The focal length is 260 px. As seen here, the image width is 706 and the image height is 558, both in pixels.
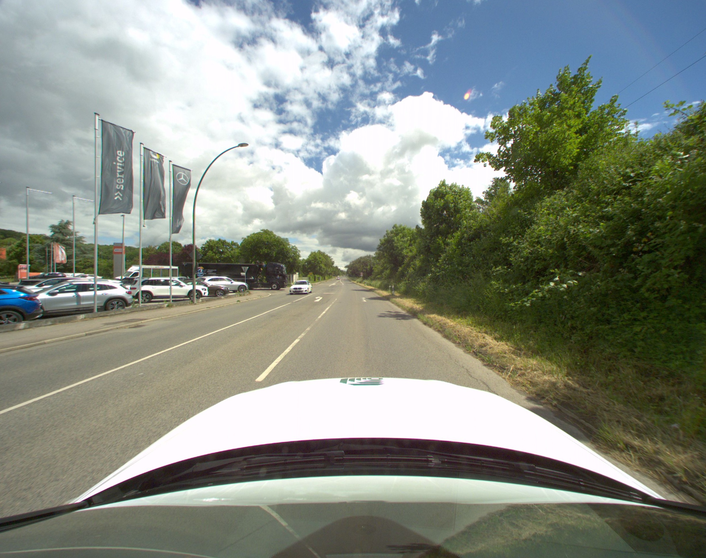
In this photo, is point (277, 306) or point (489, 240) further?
point (277, 306)

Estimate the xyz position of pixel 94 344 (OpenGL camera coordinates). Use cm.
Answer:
(-670, -167, -672)

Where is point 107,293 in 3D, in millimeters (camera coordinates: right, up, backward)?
(-12232, -776, -12909)

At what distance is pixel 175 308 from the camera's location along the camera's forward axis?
568 inches

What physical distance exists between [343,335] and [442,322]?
10.6 feet

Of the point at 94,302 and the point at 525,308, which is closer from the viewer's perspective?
the point at 525,308

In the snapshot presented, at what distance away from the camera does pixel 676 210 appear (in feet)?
12.9

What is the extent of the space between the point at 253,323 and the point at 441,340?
636 centimetres

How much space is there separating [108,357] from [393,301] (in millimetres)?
13784

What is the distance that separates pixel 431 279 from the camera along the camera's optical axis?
17071 mm

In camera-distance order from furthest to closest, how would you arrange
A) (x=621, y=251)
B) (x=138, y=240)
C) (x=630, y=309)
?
1. (x=138, y=240)
2. (x=621, y=251)
3. (x=630, y=309)

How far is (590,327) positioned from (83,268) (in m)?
79.2

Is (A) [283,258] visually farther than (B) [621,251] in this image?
Yes

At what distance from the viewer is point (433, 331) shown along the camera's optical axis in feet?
24.8

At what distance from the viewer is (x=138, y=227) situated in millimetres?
14603

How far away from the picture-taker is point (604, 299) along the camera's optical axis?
4.74 meters

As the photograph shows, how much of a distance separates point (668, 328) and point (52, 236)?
279ft

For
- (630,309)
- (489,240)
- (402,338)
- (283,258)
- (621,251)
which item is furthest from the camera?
(283,258)

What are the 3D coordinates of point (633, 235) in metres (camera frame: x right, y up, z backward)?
(4.80, 0.72, -4.60)

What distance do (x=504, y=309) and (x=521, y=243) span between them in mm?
2000

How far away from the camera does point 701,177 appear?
3275 millimetres

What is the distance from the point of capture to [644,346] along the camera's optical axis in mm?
3977

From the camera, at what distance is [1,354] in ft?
19.2
